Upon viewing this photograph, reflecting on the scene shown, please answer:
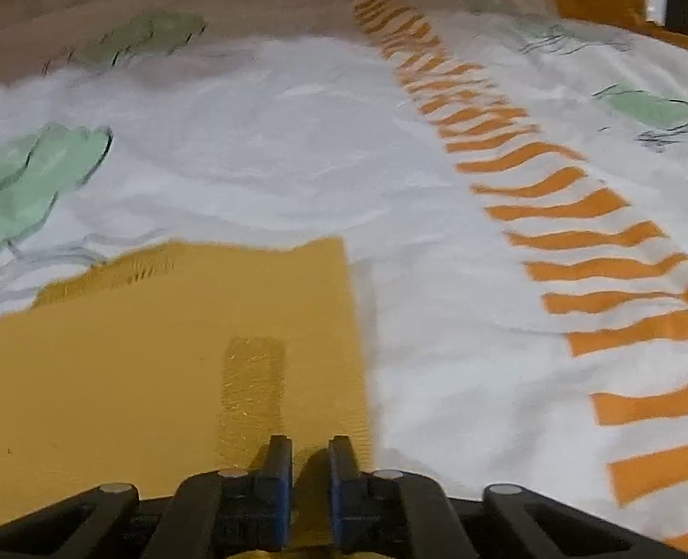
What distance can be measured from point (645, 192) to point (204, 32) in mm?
750

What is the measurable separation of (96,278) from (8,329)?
52 mm

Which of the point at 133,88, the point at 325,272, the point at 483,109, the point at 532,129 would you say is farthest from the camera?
the point at 133,88

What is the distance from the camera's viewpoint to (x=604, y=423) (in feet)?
0.55

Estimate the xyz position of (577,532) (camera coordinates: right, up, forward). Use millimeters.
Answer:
(38, -39, 73)

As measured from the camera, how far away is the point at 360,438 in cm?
16.3

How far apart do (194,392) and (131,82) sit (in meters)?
0.58

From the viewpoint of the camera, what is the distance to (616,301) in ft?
0.73

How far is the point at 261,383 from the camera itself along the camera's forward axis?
0.595 feet

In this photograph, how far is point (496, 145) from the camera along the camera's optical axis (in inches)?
14.63

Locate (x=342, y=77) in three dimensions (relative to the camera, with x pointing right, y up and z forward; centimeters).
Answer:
(0.1, 21.8, 55.0)

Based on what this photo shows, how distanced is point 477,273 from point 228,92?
388mm

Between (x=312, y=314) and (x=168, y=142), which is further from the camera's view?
(x=168, y=142)

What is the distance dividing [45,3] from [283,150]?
0.98 metres

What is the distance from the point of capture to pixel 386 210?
300 mm

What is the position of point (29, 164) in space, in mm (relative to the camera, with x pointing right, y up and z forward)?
(-290, 114, 431)

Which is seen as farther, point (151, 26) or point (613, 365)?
point (151, 26)

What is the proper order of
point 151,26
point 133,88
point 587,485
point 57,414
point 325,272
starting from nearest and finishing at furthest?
1. point 587,485
2. point 57,414
3. point 325,272
4. point 133,88
5. point 151,26

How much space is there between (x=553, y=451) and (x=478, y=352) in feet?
0.17

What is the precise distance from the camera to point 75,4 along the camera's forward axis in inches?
37.76

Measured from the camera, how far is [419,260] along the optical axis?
257 mm

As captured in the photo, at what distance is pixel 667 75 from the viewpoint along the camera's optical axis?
0.51 metres
